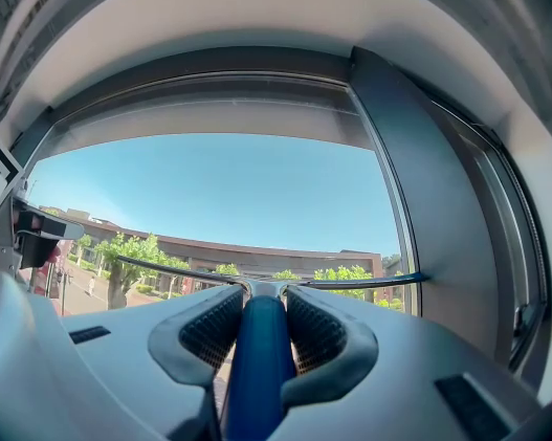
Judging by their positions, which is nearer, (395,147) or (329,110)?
(395,147)

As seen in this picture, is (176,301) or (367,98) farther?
(367,98)

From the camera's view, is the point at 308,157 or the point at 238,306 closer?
the point at 238,306

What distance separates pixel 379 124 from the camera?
282mm

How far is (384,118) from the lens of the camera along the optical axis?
0.874 ft

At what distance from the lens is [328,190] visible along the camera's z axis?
15.64 inches

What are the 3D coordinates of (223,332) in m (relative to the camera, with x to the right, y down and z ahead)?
(-0.028, 0.063, 0.076)

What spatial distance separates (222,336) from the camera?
0.246ft

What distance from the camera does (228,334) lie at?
82mm

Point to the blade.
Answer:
(354, 283)

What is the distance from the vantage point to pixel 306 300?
0.252ft

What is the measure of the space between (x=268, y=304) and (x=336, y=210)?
33.9 cm

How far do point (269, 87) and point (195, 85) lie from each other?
268mm

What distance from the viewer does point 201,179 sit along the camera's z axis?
41.1cm

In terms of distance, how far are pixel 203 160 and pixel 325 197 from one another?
1.203ft

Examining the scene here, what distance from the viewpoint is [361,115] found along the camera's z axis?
33.9cm

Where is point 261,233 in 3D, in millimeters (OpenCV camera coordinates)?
(-35, 31, 376)

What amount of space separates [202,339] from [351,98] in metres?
0.597
